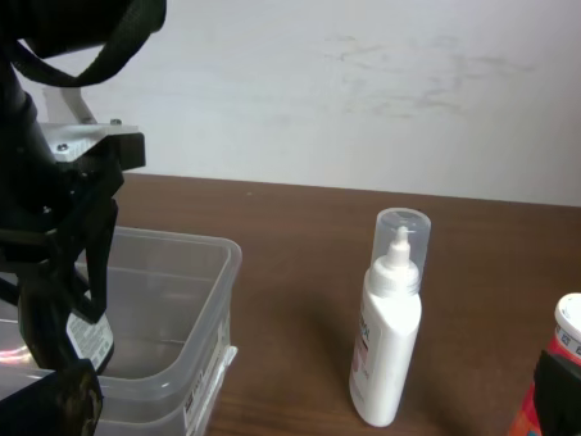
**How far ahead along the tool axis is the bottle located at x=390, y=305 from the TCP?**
0.125 metres

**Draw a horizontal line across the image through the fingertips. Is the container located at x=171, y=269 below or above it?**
above

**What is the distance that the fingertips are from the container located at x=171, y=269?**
0.225 metres

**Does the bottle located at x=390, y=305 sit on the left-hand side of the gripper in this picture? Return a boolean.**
false

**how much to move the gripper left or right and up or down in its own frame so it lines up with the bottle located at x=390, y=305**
right 0.050 metres, then down 0.066 metres

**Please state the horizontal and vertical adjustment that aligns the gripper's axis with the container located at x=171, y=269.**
left 0.094 metres, then down 0.080 metres

